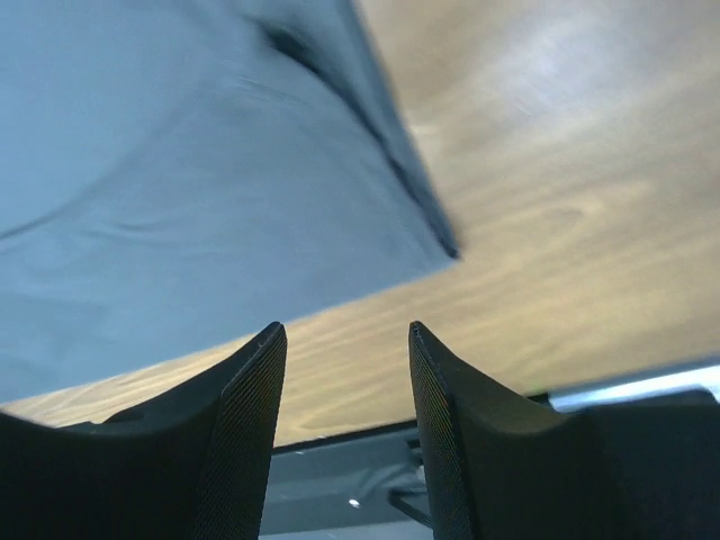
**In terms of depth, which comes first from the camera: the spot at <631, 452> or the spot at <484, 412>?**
The spot at <631, 452>

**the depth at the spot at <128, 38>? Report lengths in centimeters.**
18.7 centimetres

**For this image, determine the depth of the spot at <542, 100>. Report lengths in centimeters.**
17.6 centimetres

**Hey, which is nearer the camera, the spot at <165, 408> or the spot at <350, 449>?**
The spot at <165, 408>

